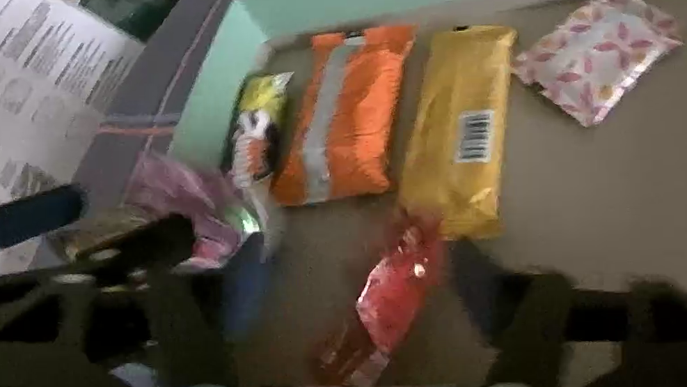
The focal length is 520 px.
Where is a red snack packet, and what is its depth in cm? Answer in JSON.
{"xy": [392, 299], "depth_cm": 20.6}
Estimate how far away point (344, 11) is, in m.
0.328
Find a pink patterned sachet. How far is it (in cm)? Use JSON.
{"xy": [598, 55], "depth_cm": 24.4}
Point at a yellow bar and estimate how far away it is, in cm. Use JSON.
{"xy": [459, 125], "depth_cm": 25.3}
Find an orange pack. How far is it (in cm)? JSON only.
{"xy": [347, 114], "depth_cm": 27.9}
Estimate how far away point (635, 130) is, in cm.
22.4
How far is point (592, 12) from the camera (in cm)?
26.1
